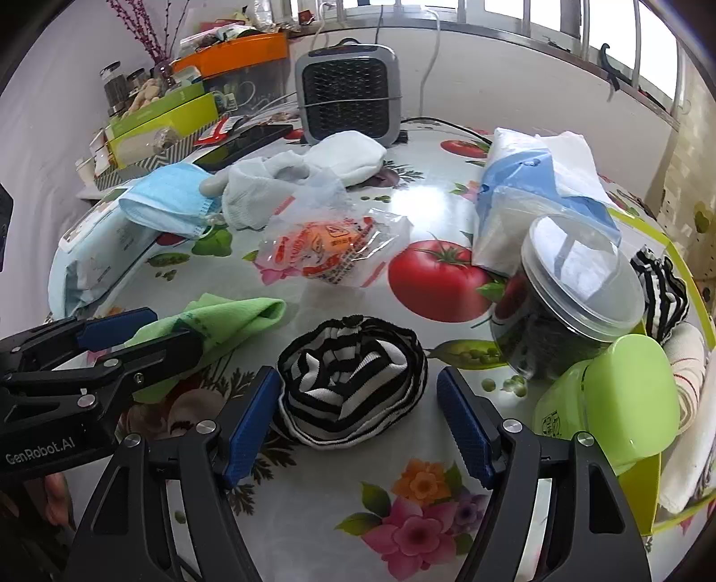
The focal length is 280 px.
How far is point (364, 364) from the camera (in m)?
0.10
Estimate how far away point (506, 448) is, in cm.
6.5
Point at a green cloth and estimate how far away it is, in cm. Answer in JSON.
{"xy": [223, 318], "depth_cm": 11.6}
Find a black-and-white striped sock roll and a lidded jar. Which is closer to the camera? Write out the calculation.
Black-and-white striped sock roll: at (353, 380), depth ~ 10.2 cm
Lidded jar: at (567, 305), depth ~ 7.9 cm
Comparison: 7.9 < 10.2
Closer: lidded jar
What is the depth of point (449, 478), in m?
0.09
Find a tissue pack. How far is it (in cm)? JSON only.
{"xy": [537, 188], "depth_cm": 11.1}
